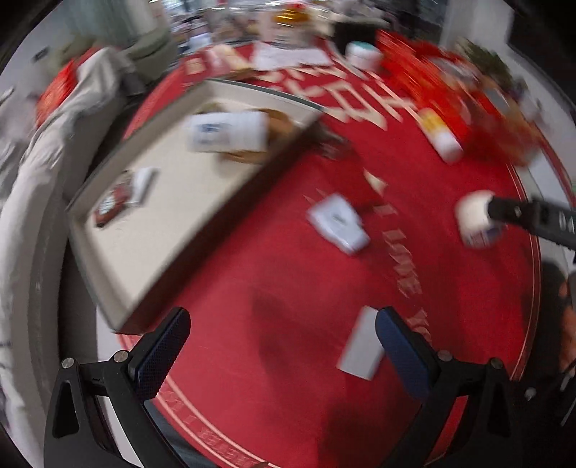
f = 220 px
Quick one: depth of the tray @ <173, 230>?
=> 18.8cm
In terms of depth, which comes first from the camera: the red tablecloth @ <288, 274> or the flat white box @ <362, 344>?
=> the flat white box
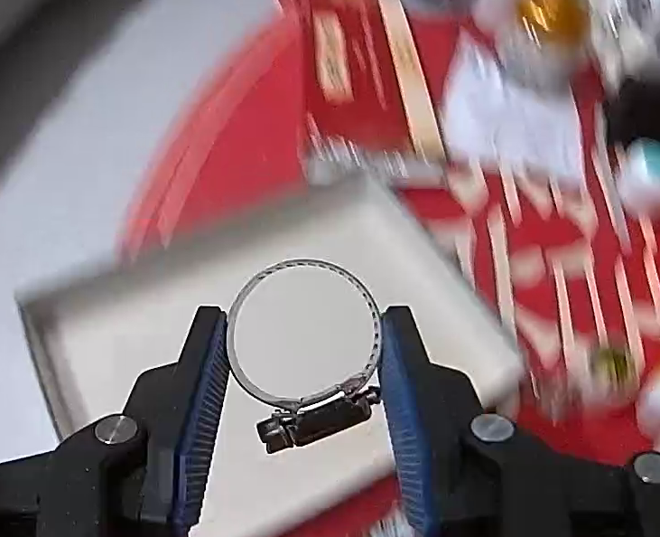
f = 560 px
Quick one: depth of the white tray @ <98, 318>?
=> 36.4cm
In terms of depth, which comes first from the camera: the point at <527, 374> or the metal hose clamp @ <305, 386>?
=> the metal hose clamp @ <305, 386>
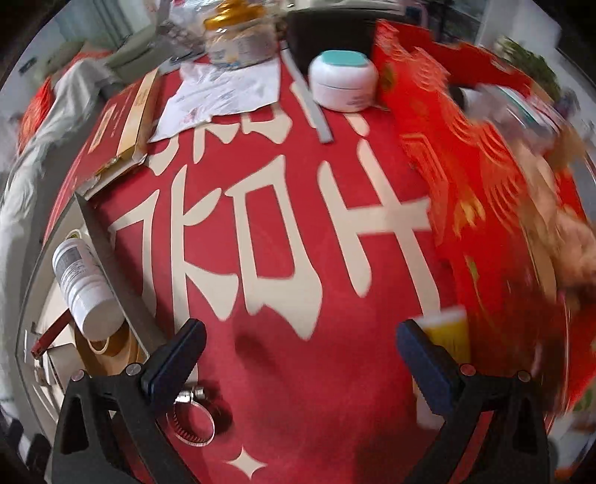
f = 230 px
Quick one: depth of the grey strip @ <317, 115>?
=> 17.8cm
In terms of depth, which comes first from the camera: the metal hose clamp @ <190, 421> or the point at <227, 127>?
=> the metal hose clamp @ <190, 421>
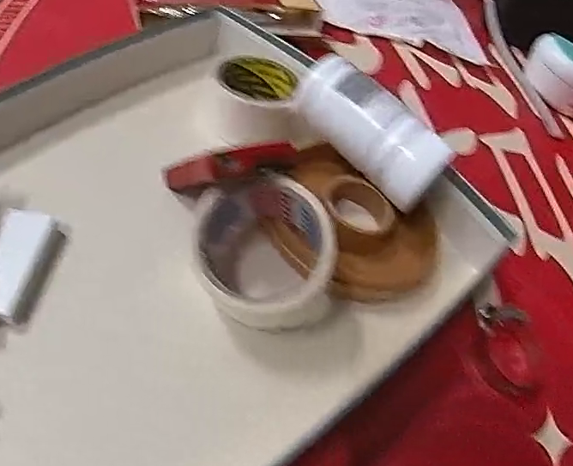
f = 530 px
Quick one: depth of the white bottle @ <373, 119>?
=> 22.3cm
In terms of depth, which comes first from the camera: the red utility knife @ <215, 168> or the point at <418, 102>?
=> the red utility knife @ <215, 168>
